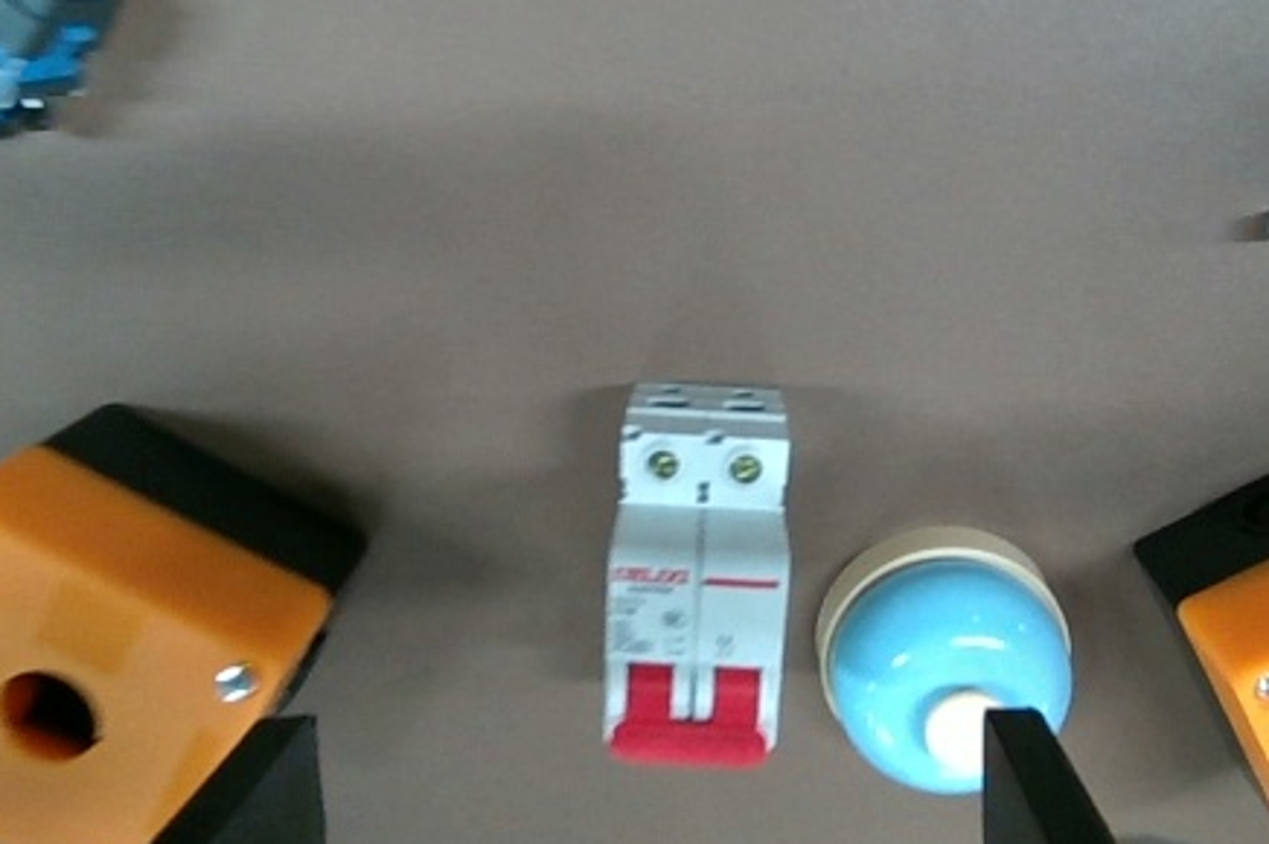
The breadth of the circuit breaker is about 0.04 m.
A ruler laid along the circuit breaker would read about 0.08 m.
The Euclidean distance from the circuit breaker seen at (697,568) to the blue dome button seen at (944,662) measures 0.07 m.
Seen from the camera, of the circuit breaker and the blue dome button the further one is the blue dome button.
